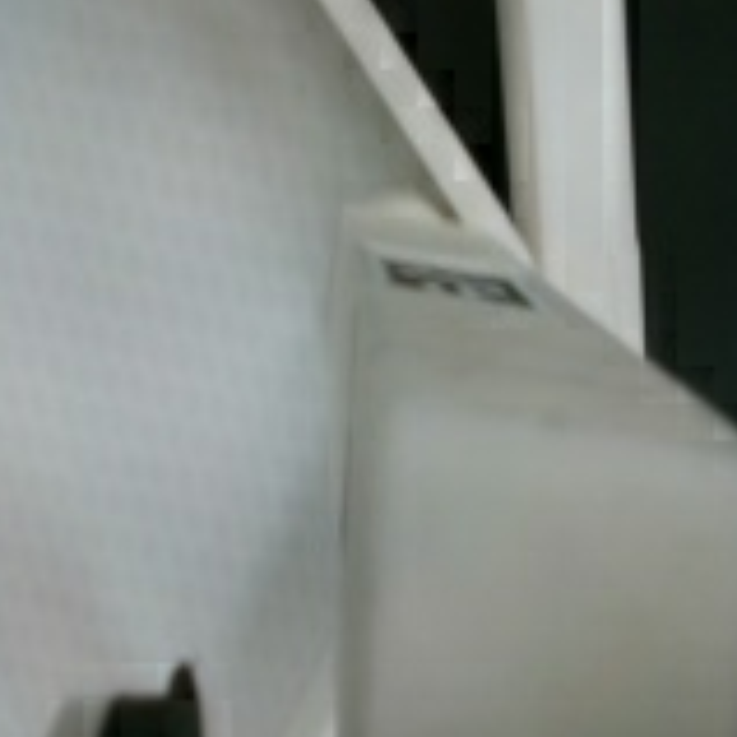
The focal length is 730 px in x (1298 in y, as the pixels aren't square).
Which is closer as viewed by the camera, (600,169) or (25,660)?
(600,169)

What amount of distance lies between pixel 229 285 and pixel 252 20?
0.036 metres

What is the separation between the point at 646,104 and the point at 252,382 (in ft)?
0.347

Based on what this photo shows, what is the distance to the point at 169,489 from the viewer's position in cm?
18.6

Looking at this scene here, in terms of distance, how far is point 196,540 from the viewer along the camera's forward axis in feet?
0.615

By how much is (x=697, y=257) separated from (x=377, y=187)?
8.3 cm

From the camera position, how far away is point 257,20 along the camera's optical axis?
17.2 centimetres

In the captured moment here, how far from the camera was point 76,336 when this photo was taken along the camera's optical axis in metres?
0.180

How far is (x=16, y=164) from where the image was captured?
17.5 cm

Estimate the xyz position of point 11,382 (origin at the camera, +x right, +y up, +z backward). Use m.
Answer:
(-0.087, -0.002, -0.181)

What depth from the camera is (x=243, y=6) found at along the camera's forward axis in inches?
6.75

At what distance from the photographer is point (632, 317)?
15.9cm

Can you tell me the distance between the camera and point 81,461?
18.4cm

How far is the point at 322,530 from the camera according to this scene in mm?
188

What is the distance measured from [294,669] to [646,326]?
10.4 centimetres

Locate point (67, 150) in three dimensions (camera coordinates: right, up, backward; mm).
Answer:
(-71, 29, -174)

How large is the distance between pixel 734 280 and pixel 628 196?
5.0cm

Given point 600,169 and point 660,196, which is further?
point 660,196

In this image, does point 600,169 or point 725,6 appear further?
point 725,6

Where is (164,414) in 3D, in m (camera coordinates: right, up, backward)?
(-0.051, -0.006, -0.183)
